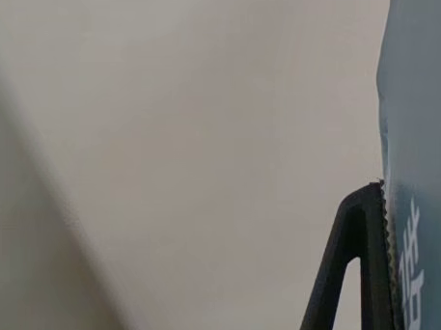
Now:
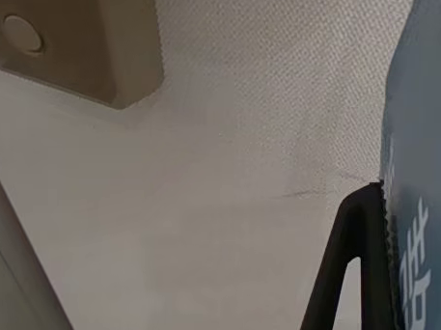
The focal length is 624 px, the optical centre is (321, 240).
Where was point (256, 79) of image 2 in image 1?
out of view
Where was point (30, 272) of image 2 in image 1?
hidden
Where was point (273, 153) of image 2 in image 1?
out of view
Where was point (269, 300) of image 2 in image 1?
[187, 144]
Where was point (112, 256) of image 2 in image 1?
[71, 119]
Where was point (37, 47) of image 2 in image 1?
out of view
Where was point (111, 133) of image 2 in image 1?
out of view
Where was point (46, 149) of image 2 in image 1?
out of view
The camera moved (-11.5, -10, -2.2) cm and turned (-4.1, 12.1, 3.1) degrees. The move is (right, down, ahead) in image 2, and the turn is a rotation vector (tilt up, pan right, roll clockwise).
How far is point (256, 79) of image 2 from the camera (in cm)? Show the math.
Same point in image 1: out of view, so can't triangulate
Estimated depth: about 21.3 cm
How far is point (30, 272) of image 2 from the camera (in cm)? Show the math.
Same point in image 1: hidden, so can't triangulate
Estimated depth: about 89.7 cm
